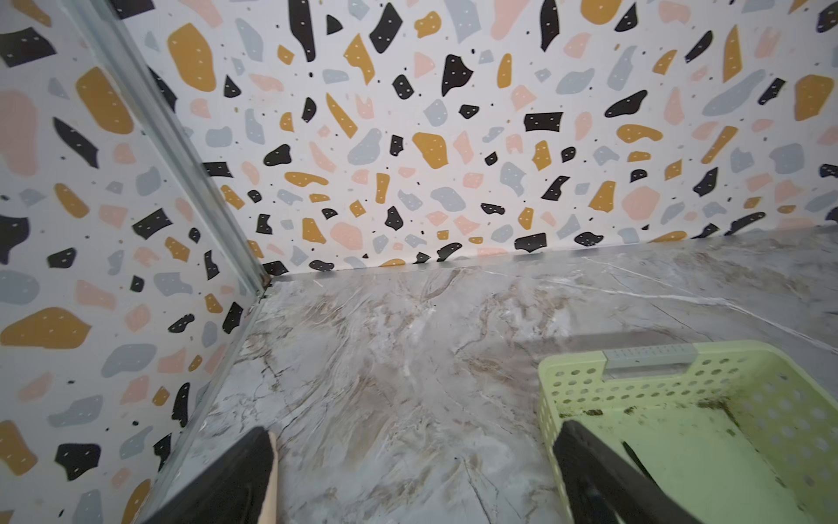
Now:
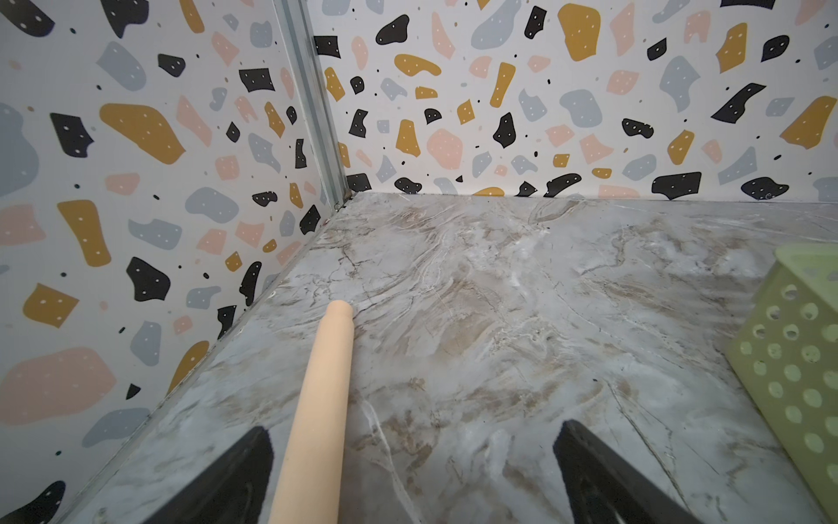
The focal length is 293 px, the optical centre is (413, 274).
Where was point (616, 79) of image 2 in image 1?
[468, 179]
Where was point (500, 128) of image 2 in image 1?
[389, 217]
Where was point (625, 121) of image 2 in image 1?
[482, 205]
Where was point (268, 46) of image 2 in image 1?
[157, 188]
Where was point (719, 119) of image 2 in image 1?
[546, 199]
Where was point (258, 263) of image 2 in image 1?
[186, 385]
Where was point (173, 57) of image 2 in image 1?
[63, 251]
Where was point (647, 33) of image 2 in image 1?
[481, 149]
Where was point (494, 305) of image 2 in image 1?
[390, 399]
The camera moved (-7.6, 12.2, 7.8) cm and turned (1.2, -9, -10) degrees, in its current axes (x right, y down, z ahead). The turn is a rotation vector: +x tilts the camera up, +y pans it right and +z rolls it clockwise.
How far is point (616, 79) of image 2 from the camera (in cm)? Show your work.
In image 1: (468, 179)
Lens distortion: small, but non-square pixels can throw off triangulation
Depth ≈ 37.0 cm
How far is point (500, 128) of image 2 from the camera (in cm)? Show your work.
In image 1: (389, 217)
Lens distortion: small, but non-square pixels can throw off triangulation
Depth ≈ 43.6 cm
